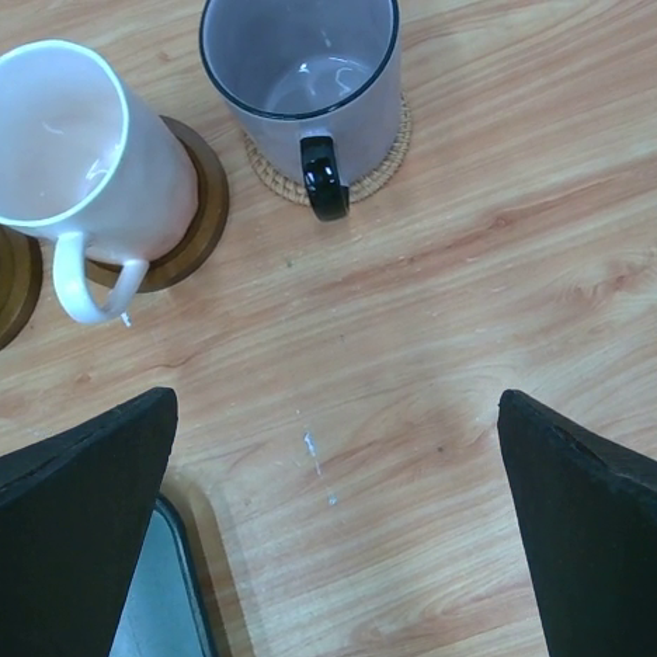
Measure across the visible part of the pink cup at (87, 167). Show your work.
Actual size: about 8.2 cm
Edges: (18, 230), (153, 109)
Apparent size = sqrt((153 - 18)^2 + (230 - 109)^2) = 181 px
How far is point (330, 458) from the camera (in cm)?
30.0
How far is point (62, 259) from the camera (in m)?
0.24
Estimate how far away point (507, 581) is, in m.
0.28
